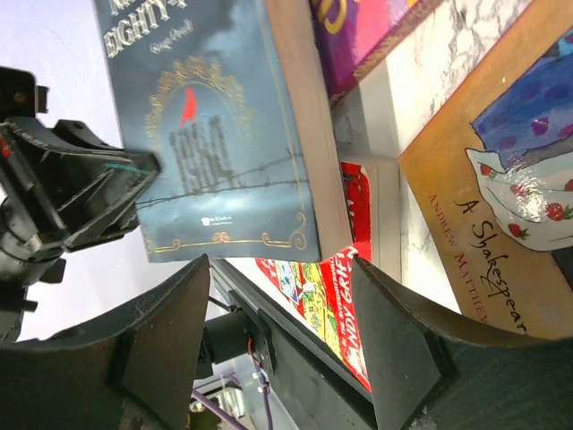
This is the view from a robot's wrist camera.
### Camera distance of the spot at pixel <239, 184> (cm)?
17.6 centimeters

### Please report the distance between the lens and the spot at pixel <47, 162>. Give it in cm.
24.1 centimeters

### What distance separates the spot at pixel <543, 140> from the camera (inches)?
3.6 inches

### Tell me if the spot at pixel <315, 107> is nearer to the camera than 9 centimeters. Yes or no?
no

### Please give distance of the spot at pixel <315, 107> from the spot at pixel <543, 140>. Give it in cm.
8.7 centimeters

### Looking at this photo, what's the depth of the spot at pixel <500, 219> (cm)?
10.6 centimeters

